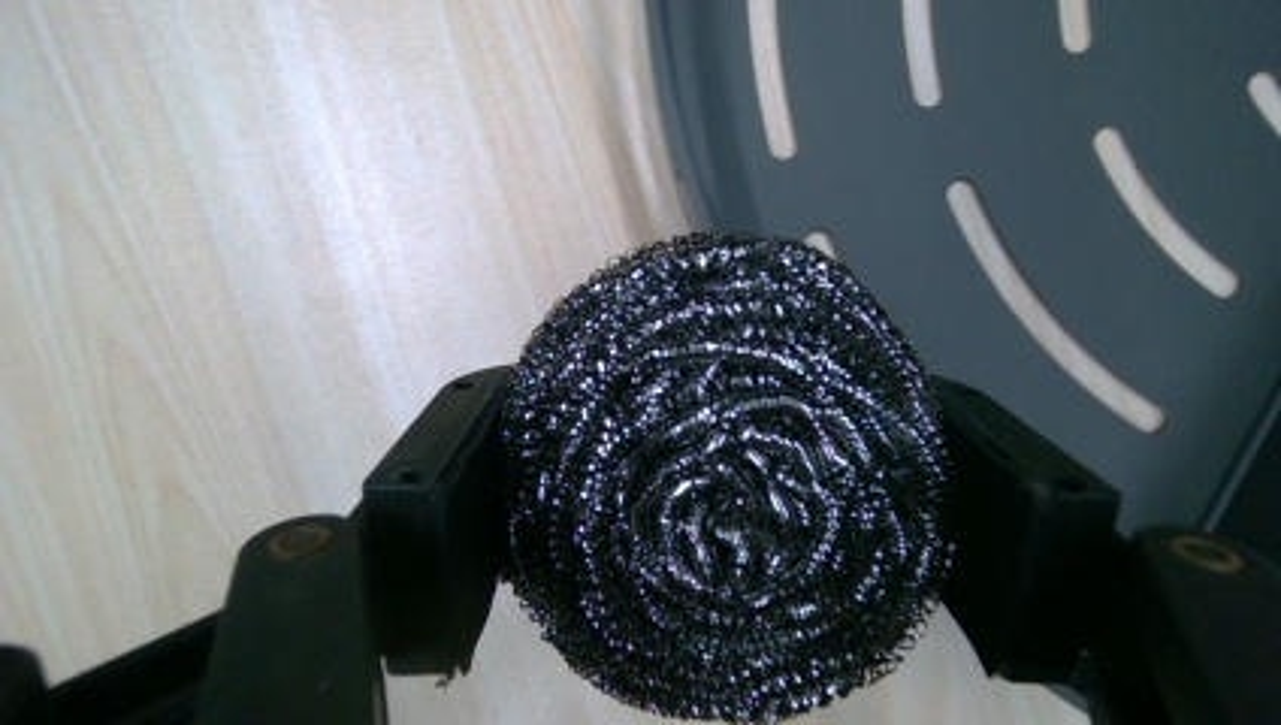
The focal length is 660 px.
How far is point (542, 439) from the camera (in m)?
0.077
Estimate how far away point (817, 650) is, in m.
0.075
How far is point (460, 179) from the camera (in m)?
0.179
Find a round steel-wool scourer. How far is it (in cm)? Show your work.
Pixel: (732, 551)
Opposite edges: (515, 478), (944, 478)
Size in the image = 944 - 515 = 429 px
Actual size ≈ 5.0 cm
Depth = focal length · actual size / size in the image = 660 · 5.0 / 429 = 7.7 cm
